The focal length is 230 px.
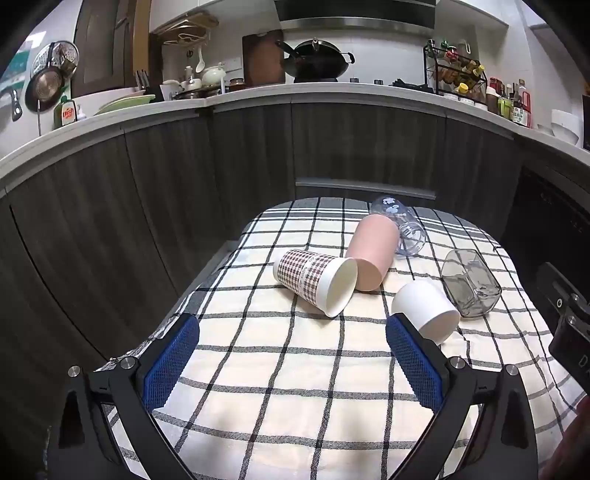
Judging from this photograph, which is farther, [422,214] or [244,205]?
[244,205]

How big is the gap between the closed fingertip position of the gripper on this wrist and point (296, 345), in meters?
0.127

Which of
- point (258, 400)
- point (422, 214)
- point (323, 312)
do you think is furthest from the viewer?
point (422, 214)

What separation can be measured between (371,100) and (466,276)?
0.697 m

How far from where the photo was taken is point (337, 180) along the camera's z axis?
86.0 centimetres

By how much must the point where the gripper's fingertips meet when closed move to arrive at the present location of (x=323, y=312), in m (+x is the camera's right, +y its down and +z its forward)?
(0.036, 0.035, 0.121)

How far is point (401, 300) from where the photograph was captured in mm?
227

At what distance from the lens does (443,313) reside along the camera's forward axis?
0.178 metres

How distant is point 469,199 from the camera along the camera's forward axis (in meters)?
0.722

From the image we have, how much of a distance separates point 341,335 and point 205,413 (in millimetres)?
171

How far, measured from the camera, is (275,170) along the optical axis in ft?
2.945

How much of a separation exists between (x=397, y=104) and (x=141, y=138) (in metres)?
0.868

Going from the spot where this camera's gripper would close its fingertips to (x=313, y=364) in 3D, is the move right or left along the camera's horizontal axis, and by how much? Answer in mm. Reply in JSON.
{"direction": "right", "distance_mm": 23}

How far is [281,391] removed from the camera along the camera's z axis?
0.190m

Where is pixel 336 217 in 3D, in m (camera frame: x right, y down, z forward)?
(0.097, -0.074, 0.491)

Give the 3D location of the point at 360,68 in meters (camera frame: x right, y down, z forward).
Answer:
(0.395, -1.062, 0.961)

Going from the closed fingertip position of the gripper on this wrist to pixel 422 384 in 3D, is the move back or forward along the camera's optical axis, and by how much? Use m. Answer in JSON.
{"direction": "back", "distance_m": 0.067}

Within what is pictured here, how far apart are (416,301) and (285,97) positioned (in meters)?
0.818

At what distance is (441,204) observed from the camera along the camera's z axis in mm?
779

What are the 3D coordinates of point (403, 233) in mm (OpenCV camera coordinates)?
(178, -27, 333)

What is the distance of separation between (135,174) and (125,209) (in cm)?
11.1

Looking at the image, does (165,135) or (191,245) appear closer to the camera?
(165,135)

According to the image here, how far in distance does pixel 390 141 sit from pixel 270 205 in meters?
0.577

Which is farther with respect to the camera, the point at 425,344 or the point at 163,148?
the point at 163,148

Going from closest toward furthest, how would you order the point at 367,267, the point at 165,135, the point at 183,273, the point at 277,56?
the point at 367,267 < the point at 165,135 < the point at 183,273 < the point at 277,56

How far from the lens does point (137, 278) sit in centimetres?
60.4

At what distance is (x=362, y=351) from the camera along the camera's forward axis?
8.77 inches
